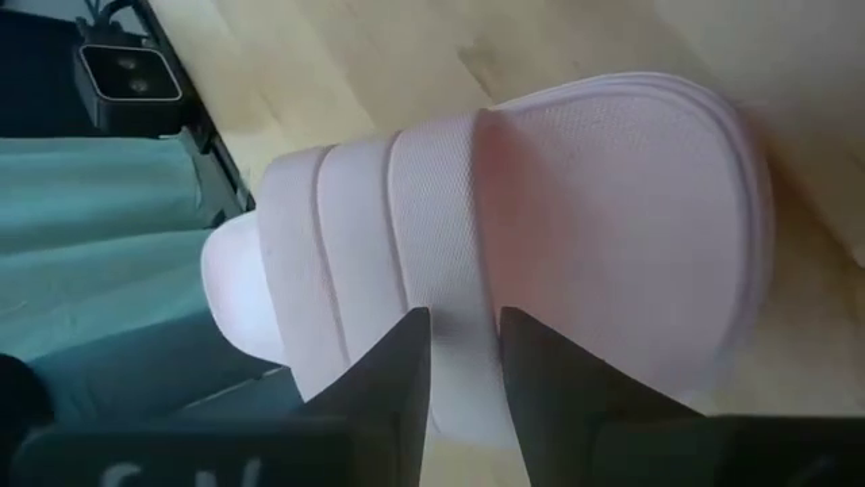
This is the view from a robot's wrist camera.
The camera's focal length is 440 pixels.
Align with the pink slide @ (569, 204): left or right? right
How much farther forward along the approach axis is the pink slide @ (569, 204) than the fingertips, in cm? 2.4 cm
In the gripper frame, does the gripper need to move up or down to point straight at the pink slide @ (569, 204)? up
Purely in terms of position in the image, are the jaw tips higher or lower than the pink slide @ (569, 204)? lower
